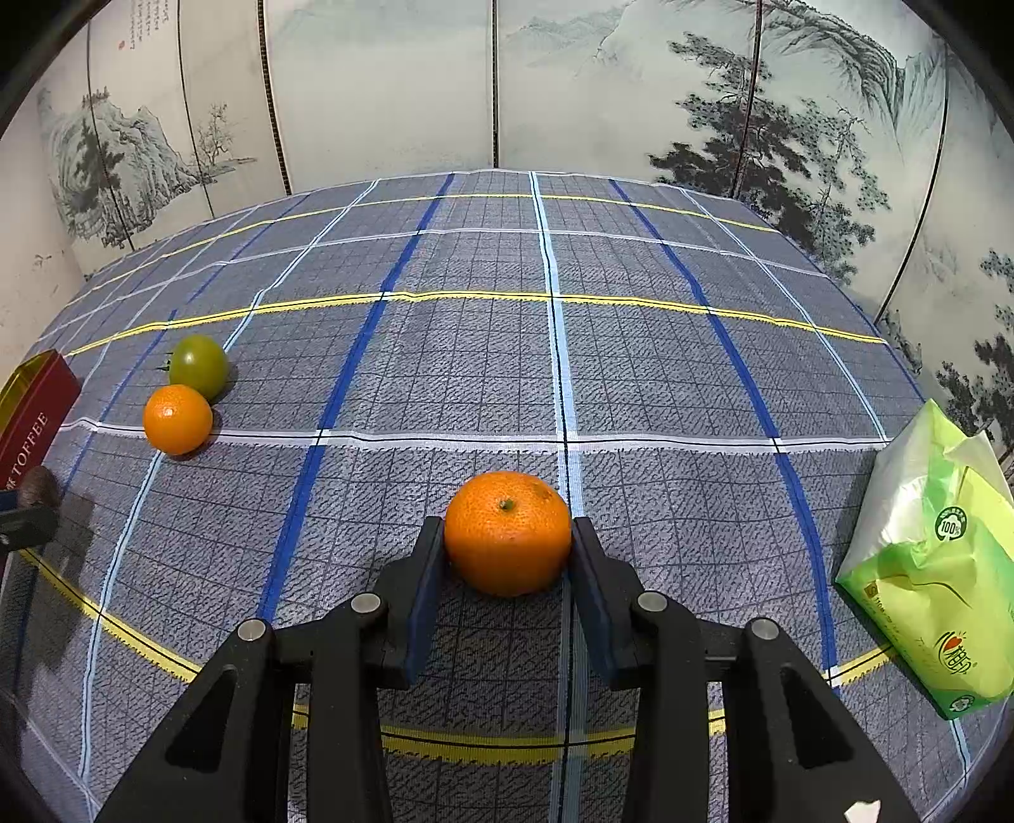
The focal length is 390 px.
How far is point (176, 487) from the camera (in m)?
0.14
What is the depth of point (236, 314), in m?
0.23
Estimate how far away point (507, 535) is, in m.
0.10
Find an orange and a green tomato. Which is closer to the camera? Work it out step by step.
Orange: pixel (505, 521), depth ≈ 10.2 cm
Green tomato: pixel (198, 364), depth ≈ 15.2 cm
Compare the depths: 10.2 < 15.2
Answer: orange
